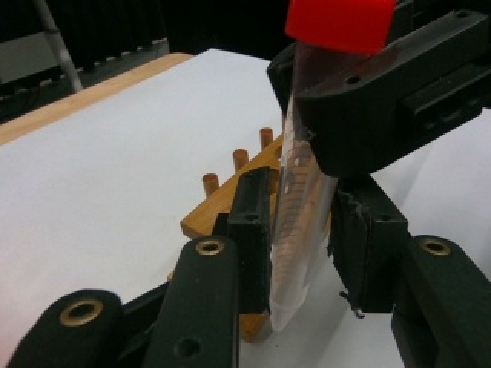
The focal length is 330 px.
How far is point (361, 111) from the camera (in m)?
0.066
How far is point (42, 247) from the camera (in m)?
0.256
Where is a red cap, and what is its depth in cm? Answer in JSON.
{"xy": [338, 25], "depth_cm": 6.1}
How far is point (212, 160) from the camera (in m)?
0.338
